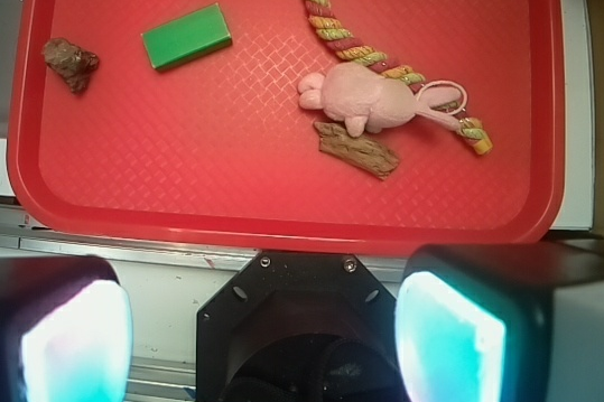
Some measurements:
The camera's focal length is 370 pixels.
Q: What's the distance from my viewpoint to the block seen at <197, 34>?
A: Roughly 286 mm.
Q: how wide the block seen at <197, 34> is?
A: Something like 34 mm.
